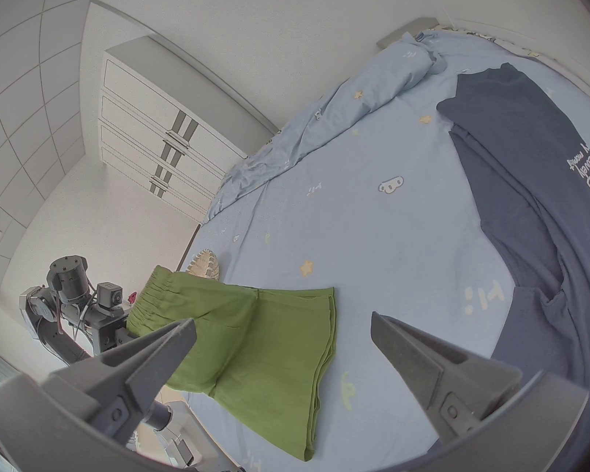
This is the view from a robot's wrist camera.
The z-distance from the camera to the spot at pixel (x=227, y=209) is 109 cm.
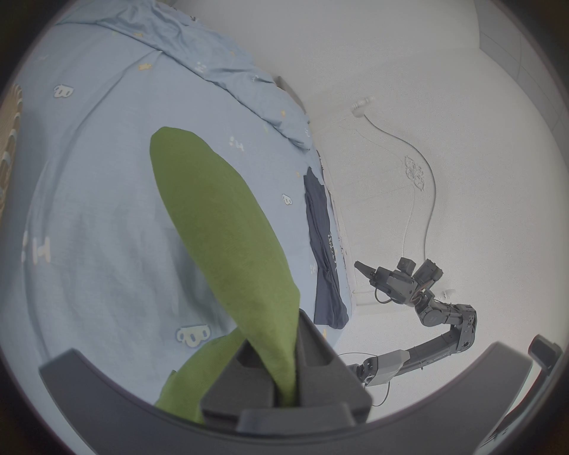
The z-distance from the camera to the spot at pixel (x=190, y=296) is 19 cm.
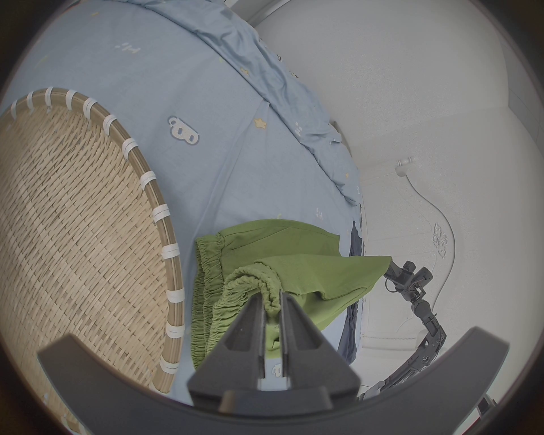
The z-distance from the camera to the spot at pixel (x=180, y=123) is 17 cm.
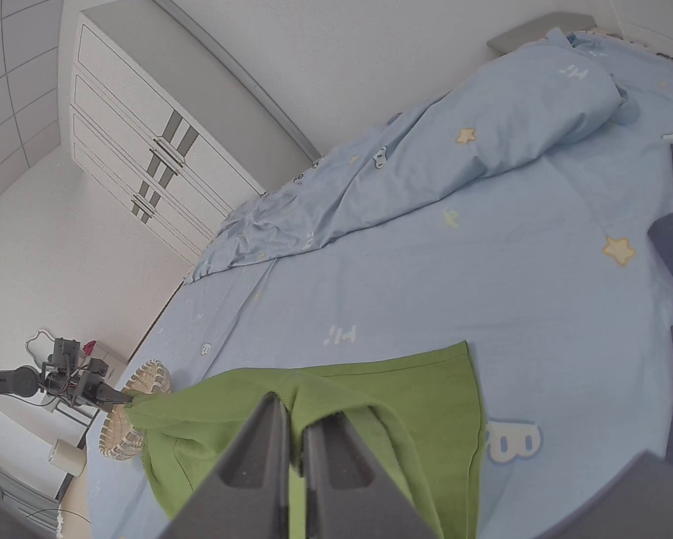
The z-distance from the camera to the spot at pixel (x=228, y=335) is 53 cm.
